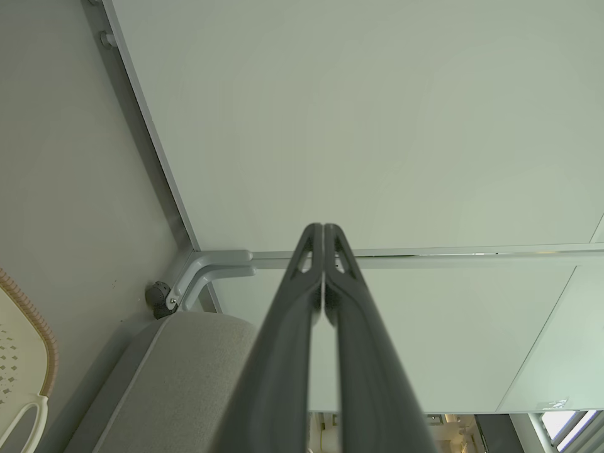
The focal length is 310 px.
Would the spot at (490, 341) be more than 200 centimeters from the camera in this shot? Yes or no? No
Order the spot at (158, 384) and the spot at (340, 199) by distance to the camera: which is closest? The spot at (158, 384)
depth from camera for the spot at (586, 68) 55.8 centimeters
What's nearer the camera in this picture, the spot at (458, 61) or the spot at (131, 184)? The spot at (458, 61)
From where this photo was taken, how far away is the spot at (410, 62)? 59.5 centimeters
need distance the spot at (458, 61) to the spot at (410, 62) 9.4 centimeters
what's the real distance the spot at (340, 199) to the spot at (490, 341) 83.5 centimeters
